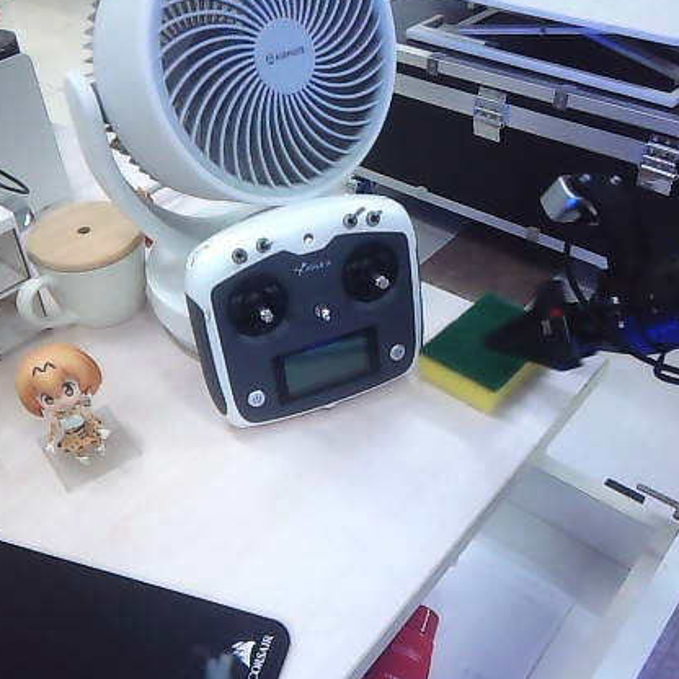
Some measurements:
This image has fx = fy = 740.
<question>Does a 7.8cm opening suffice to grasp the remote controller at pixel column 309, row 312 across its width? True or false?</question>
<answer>false</answer>
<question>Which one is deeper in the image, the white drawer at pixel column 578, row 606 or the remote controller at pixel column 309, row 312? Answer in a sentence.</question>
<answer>Comparing the white drawer at pixel column 578, row 606 and the remote controller at pixel column 309, row 312, the more distant object is the white drawer.</answer>
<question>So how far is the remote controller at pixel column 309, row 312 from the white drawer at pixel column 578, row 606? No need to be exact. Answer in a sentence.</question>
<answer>The estimated distance from the white drawer at pixel column 578, row 606 to the remote controller at pixel column 309, row 312 is 13in.</answer>
